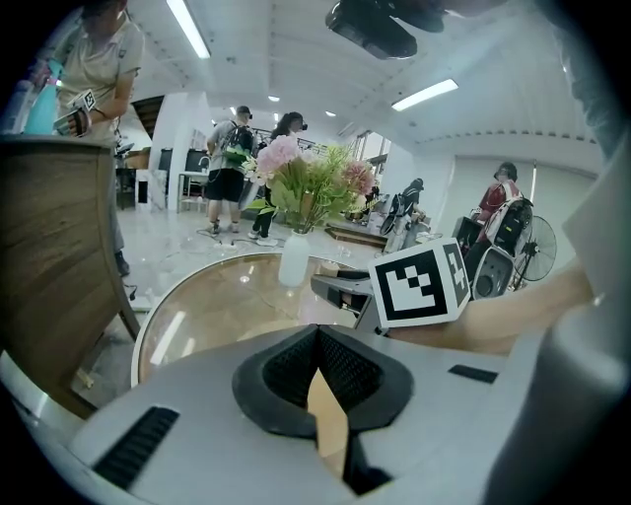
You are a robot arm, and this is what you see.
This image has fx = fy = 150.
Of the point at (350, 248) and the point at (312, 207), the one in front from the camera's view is the point at (312, 207).
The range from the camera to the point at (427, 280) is 10 cm.
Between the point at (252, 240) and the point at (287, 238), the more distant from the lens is the point at (287, 238).
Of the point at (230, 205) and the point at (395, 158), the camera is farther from the point at (395, 158).
